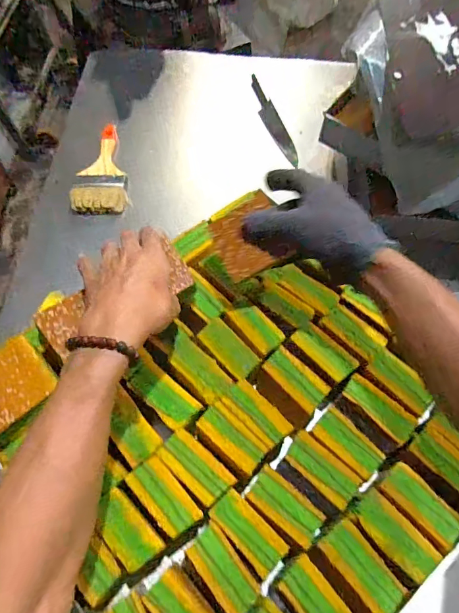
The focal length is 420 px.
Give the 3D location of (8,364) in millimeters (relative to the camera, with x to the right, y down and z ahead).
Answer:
(-211, 55, 400)

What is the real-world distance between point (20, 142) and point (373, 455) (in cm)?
182.8

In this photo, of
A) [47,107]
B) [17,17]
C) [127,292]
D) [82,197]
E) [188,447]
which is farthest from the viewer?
[47,107]

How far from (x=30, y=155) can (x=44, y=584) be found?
1.837 metres

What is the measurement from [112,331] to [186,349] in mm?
136

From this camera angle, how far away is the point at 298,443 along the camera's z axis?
413 mm

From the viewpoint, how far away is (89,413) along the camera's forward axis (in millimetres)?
304

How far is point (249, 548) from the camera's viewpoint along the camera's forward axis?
37.0 cm

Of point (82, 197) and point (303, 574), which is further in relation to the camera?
point (82, 197)

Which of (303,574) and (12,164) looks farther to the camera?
(12,164)

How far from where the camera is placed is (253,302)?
487 millimetres

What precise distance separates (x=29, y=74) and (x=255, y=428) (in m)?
1.841

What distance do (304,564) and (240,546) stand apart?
5.7cm

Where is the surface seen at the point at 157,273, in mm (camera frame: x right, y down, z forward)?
(-64, -30, 378)

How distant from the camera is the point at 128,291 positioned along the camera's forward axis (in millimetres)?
354

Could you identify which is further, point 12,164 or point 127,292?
point 12,164

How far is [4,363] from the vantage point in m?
0.401

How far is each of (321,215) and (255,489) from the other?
0.864ft

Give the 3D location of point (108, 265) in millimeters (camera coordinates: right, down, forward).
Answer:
(-112, -37, 388)

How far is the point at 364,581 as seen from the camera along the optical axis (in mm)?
355

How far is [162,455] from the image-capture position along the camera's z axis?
403 mm

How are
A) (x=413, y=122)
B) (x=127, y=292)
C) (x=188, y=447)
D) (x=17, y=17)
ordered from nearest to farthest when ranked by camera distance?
(x=127, y=292) → (x=188, y=447) → (x=413, y=122) → (x=17, y=17)

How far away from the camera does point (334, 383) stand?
0.441 m
